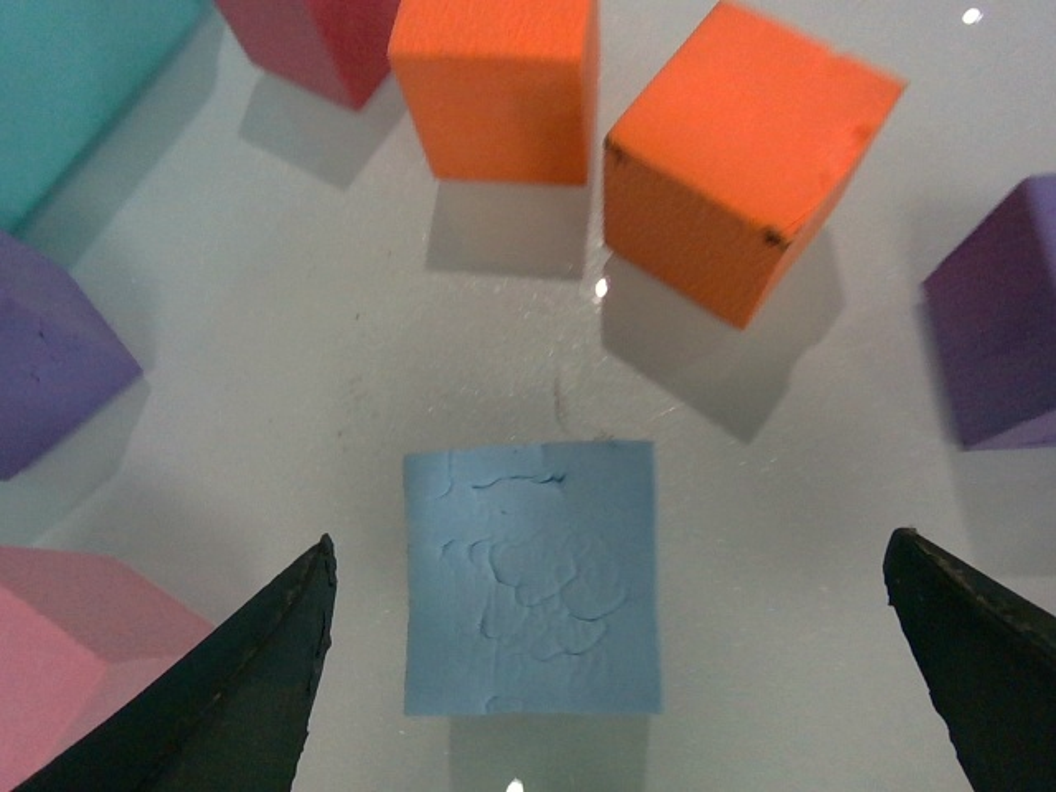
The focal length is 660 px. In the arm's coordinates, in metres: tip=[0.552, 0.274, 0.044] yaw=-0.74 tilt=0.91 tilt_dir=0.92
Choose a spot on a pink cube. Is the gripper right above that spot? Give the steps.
Pink cube: pixel (89, 631)
Going straight down, the gripper lands at: (587, 587)
Gap right in the picture: about -0.124 m
Gap up in the picture: about -0.011 m
Picture right, in the arm's axes = (cos(yaw), sin(yaw)) = (cos(-0.74), sin(-0.74)) = (0.738, -0.674)
Picture up, in the arm's axes = (-sin(yaw), cos(yaw)) = (0.674, 0.738)
Move = gap right * picture right + gap up * picture up = -0.124 * (0.738, -0.674) + (-0.011) * (0.674, 0.738) = (-0.099, 0.075) m
Target = tip + move = (0.552, 0.274) + (-0.099, 0.075) = (0.453, 0.349) m
Length of the move = sqrt((-0.099)^2 + 0.075^2) = 0.124 m
Lined up (within 0.02 m)? 0.124 >= 0.02, so no
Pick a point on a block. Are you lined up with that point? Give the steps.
Block: pixel (735, 152)
Going straight down, the gripper lands at: (587, 587)
Gap right in the picture: about 0.043 m
Gap up in the picture: about 0.116 m
Picture right, in the arm's axes = (cos(yaw), sin(yaw)) = (cos(-0.74), sin(-0.74)) = (0.738, -0.674)
Picture up, in the arm's axes = (-sin(yaw), cos(yaw)) = (0.674, 0.738)
Move = gap right * picture right + gap up * picture up = 0.043 * (0.738, -0.674) + 0.116 * (0.674, 0.738) = (0.110, 0.057) m
Target = tip + move = (0.552, 0.274) + (0.110, 0.057) = (0.662, 0.331) m
Length of the move = sqrt(0.110^2 + 0.057^2) = 0.124 m
Lined up (within 0.02 m)? 0.124 >= 0.02, so no
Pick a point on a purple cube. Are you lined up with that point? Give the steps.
Purple cube: pixel (992, 292)
Going straight down, the gripper lands at: (587, 587)
Gap right in the picture: about 0.118 m
Gap up in the picture: about 0.085 m
Picture right, in the arm's axes = (cos(yaw), sin(yaw)) = (cos(-0.74), sin(-0.74)) = (0.738, -0.674)
Picture up, in the arm's axes = (-sin(yaw), cos(yaw)) = (0.674, 0.738)
Move = gap right * picture right + gap up * picture up = 0.118 * (0.738, -0.674) + 0.085 * (0.674, 0.738) = (0.144, -0.017) m
Target = tip + move = (0.552, 0.274) + (0.144, -0.017) = (0.696, 0.257) m
Length of the move = sqrt(0.144^2 + (-0.017)^2) = 0.145 m
Lined up (within 0.02 m)? 0.145 >= 0.02, so no
